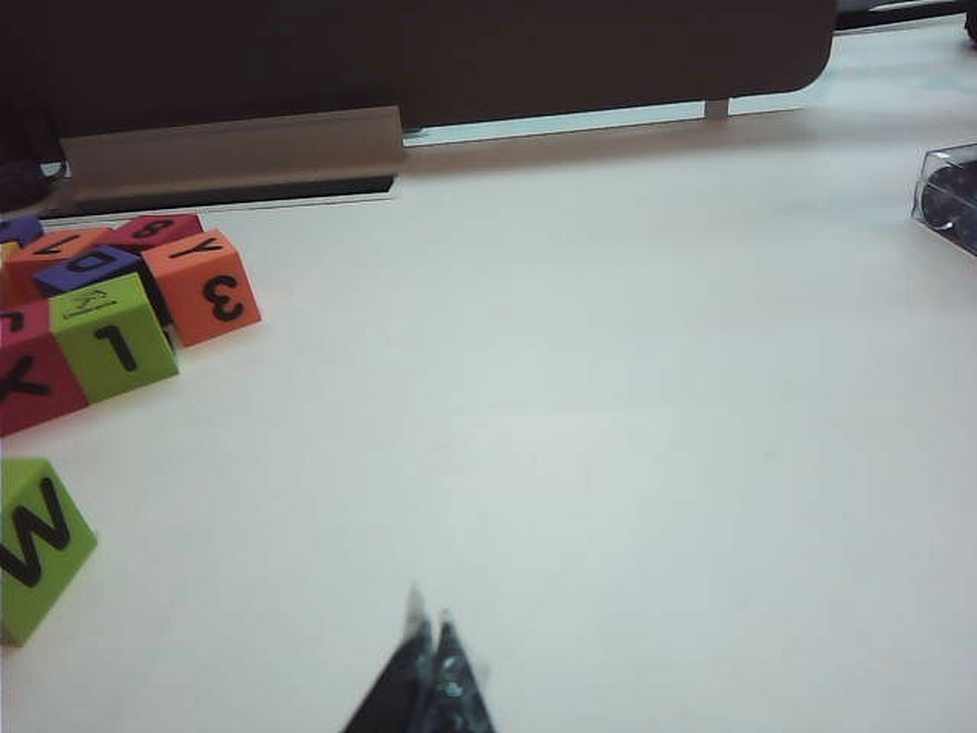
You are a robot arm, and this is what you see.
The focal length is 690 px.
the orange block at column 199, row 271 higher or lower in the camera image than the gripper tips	higher
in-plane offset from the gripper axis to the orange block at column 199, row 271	left: 17.9 cm / down: 9.1 cm
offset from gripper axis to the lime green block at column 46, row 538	left: 17.0 cm / down: 11.9 cm
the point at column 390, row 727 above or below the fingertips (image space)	below
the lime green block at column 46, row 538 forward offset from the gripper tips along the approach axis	13.1 cm
